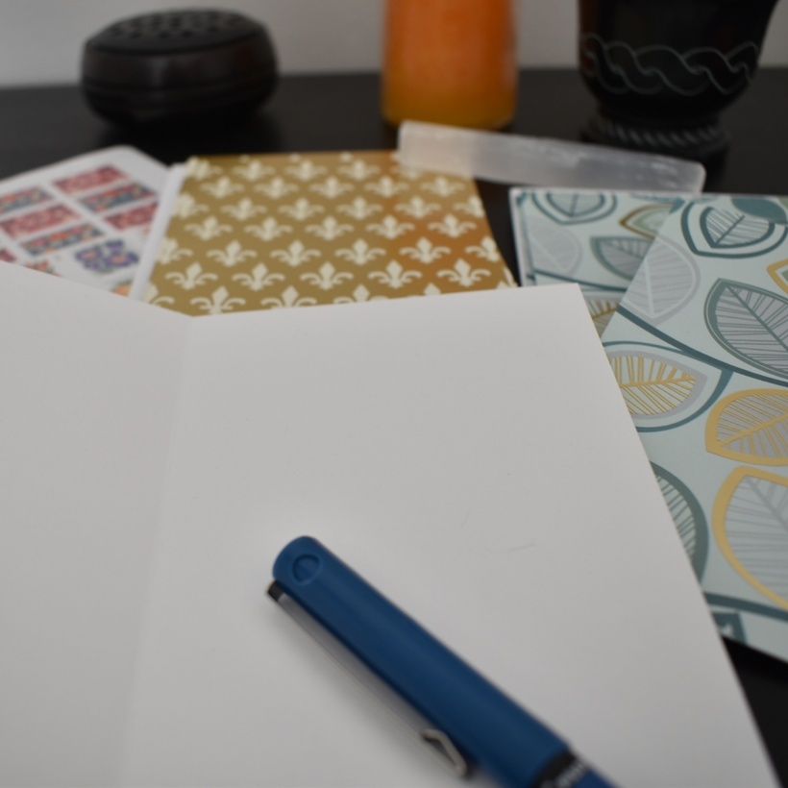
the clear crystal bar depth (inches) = 15.5
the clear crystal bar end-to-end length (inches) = 3.9
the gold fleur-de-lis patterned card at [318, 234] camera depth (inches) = 14.4
